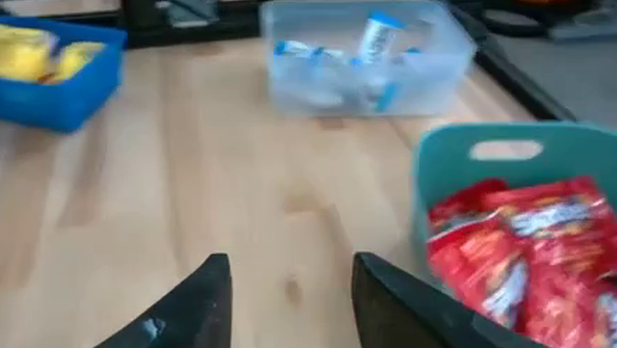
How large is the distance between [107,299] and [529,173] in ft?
0.971

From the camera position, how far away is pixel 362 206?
1.182 ft

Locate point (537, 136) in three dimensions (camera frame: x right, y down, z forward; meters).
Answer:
(0.149, -0.024, 0.318)

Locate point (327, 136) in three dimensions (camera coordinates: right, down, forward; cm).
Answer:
(1.6, -3.4, 42.7)

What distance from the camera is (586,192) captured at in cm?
31.8

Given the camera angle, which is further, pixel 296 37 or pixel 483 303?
pixel 296 37

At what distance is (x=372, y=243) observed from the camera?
332 millimetres

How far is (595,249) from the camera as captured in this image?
29.2cm

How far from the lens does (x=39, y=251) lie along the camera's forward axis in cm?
30.1

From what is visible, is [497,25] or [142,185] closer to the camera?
[142,185]

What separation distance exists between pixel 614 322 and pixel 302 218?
19.7cm

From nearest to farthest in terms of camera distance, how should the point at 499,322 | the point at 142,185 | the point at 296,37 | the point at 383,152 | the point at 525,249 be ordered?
the point at 499,322
the point at 525,249
the point at 142,185
the point at 383,152
the point at 296,37

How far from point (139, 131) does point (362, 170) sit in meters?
0.206

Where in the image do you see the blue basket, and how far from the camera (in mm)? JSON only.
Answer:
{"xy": [79, 91], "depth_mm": 388}

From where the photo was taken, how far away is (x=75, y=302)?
274 millimetres

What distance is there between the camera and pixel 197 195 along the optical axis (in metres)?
0.356

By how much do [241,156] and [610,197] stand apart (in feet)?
0.883

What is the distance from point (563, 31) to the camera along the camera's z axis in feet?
8.584
